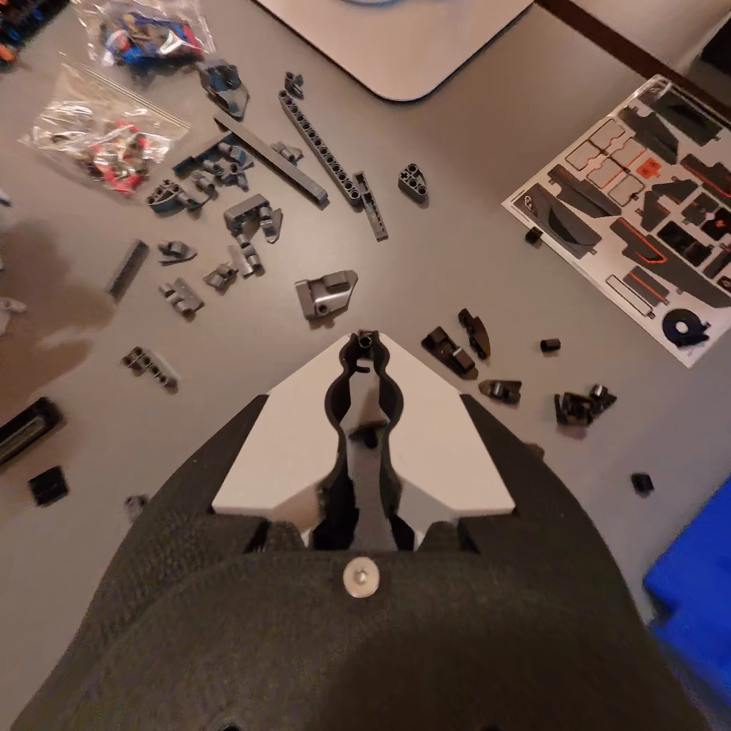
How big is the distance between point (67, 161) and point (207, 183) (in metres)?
0.109

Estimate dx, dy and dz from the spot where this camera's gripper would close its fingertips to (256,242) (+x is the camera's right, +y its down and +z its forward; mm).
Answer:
(-73, -67, 52)

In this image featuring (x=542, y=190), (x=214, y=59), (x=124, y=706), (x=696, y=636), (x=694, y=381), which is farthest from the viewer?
(x=214, y=59)

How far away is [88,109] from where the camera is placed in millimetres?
219

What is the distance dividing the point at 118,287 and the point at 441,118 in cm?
24.9

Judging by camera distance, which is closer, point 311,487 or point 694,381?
point 311,487

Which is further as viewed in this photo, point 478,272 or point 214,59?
point 214,59

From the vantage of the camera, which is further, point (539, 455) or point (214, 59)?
point (214, 59)

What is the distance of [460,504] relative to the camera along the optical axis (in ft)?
0.212

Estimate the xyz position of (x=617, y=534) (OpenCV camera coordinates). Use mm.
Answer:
(136, 91, 165)

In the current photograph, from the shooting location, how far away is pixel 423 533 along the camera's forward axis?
2.87 inches

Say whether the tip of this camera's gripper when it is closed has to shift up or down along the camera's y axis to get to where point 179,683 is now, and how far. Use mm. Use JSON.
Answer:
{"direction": "down", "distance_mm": 55}

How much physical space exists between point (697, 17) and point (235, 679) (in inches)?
17.47

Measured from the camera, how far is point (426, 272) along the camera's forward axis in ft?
0.648

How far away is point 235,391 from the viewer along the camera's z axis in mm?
186

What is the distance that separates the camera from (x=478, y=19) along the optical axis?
0.230 meters

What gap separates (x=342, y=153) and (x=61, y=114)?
199 millimetres

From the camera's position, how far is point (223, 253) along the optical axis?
0.203 meters

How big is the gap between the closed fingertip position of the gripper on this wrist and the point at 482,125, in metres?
0.187

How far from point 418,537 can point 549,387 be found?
142mm

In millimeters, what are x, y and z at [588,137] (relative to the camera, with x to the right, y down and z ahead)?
(155, -158, 213)

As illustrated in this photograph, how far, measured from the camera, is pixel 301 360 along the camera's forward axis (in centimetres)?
18.9

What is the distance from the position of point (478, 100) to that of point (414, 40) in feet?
0.225

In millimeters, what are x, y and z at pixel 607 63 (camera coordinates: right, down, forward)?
(177, -221, 224)

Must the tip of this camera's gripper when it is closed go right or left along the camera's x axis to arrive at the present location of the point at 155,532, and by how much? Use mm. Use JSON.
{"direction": "left", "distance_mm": 41}

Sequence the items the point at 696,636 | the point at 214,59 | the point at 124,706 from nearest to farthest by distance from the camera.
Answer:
the point at 124,706, the point at 696,636, the point at 214,59

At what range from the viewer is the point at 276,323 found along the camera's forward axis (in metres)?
0.194
